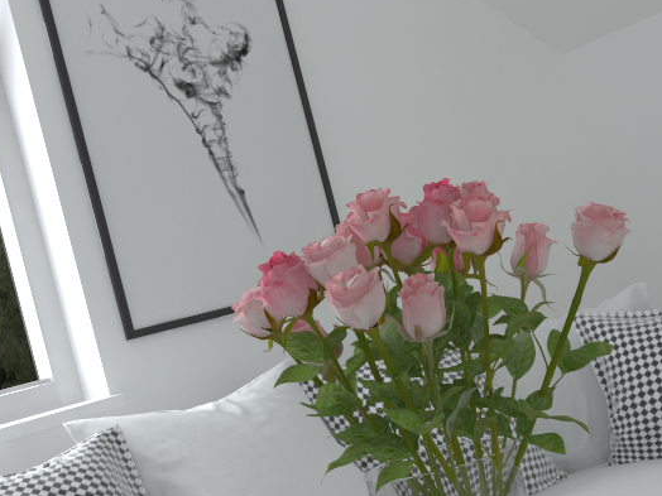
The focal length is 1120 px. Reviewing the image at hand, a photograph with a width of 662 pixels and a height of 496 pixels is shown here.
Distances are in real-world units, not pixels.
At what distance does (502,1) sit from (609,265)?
96 cm

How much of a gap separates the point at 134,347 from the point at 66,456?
0.56 metres

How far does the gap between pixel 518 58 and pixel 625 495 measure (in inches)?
71.4

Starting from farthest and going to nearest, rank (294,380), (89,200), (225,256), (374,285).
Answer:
(225,256) > (89,200) > (294,380) > (374,285)

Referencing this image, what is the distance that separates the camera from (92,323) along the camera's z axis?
263 centimetres

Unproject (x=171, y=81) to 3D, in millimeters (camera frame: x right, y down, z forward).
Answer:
(-407, -424, 2877)

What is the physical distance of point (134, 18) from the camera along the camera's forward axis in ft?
9.34

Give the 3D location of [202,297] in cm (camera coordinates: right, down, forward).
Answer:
(-32, 12, 281)

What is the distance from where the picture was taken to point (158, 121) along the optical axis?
9.29ft

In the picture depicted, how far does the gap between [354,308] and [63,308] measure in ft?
6.10

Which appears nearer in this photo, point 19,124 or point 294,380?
point 294,380

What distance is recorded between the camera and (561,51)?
3843 mm

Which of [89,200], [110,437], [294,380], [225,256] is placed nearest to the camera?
[294,380]

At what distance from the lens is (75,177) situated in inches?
105

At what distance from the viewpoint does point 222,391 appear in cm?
280

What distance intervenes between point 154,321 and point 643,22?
74.8 inches

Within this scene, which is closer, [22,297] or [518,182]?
[22,297]

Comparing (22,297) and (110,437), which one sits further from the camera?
(22,297)

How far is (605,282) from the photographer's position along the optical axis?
378 centimetres

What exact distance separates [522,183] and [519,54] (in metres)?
0.44

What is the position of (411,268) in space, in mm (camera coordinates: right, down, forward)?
(89, 23, 1243)

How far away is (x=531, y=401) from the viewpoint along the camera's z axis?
3.67 ft

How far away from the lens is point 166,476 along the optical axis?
2.20 m
